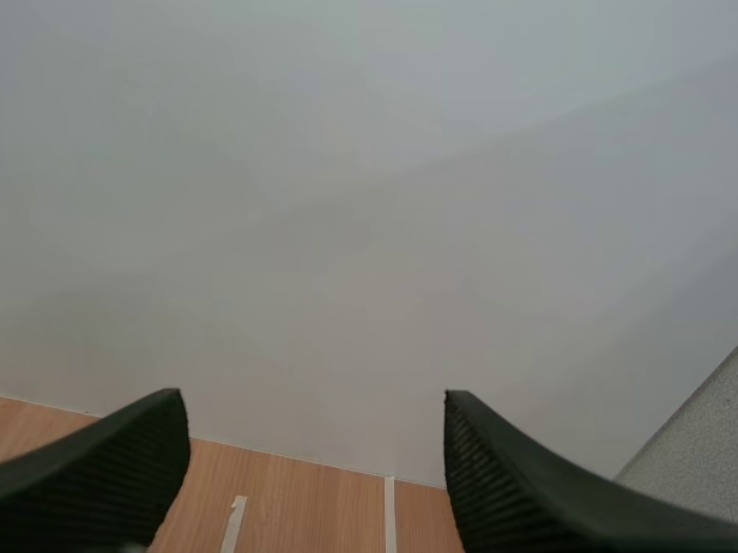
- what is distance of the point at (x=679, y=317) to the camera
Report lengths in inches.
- 16.6 in
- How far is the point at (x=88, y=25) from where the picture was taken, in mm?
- 299 mm
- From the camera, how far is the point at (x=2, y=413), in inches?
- 18.9 in
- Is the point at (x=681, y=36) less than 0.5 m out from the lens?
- yes
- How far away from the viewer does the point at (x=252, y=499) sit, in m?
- 0.481 m
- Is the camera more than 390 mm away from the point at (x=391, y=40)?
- no
